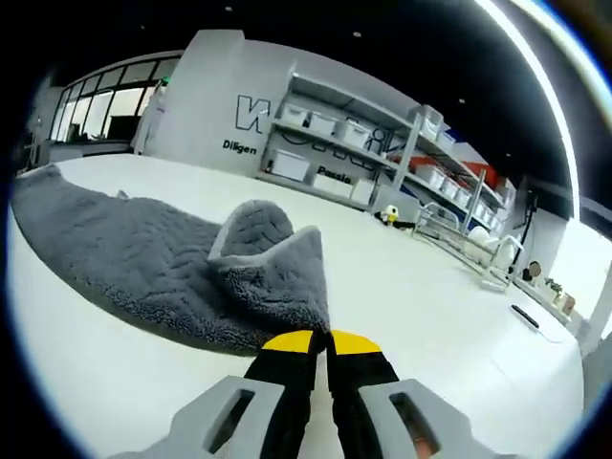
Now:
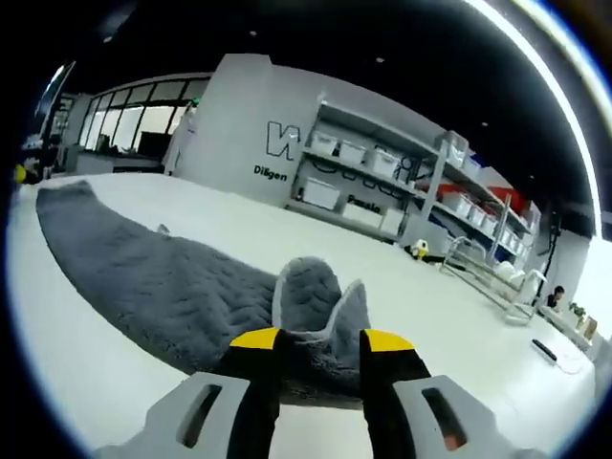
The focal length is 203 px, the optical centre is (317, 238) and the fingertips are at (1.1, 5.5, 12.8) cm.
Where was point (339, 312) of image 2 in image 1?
[284, 249]
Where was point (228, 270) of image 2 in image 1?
[179, 222]
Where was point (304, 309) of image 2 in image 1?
[250, 248]
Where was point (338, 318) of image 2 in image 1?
[281, 253]
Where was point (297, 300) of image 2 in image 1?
[244, 239]
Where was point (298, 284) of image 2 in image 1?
[248, 224]
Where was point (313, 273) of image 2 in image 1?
[264, 213]
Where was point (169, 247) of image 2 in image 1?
[125, 207]
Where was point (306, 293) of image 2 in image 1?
[254, 232]
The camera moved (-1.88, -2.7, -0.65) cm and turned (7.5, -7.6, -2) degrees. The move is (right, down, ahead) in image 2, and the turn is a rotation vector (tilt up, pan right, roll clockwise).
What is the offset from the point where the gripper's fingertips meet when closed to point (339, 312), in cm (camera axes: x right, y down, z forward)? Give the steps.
Match in image 1: (284, 249)
Lens distortion: too large to triangulate
Depth by eye ≈ 17.3 cm
Right of the camera ≈ 2.0 cm
Down from the camera ≈ 6.6 cm
Offset = (right, down, depth) - fingertips = (2.0, 6.6, 17.3) - (1.1, 5.5, 12.8) = (0.9, 1.1, 4.5) cm
Is that point where the fingertips would close? no
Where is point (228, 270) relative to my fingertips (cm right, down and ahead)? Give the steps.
Match in image 1: (179, 222)
Lens distortion: too large to triangulate
Depth by eye ≈ 21.4 cm
Right of the camera ≈ -10.2 cm
Down from the camera ≈ 3.6 cm
Offset = (right, down, depth) - fingertips = (-10.2, 3.6, 21.4) - (1.1, 5.5, 12.8) = (-11.3, -1.9, 8.6) cm
Is that point where the fingertips would close? no
